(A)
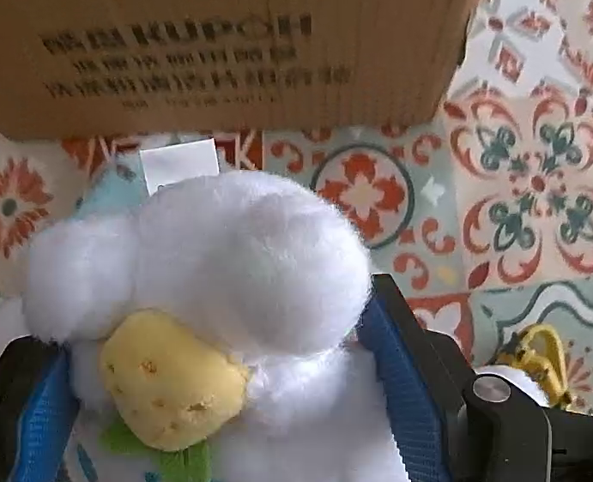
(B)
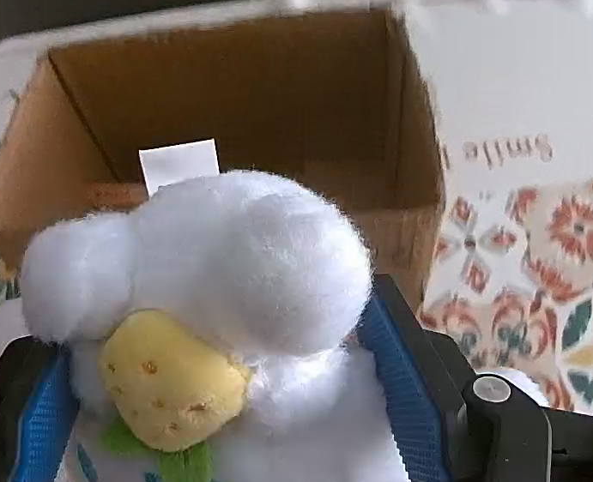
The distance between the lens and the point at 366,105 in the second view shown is 0.352 m.
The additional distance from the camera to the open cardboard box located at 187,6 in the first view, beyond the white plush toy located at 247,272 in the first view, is 0.076 m.
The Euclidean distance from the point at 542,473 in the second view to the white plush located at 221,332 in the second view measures 0.057 m.
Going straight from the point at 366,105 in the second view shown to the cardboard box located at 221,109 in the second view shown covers 0.100 m.
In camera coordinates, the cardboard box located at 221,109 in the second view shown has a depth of 0.354 m.
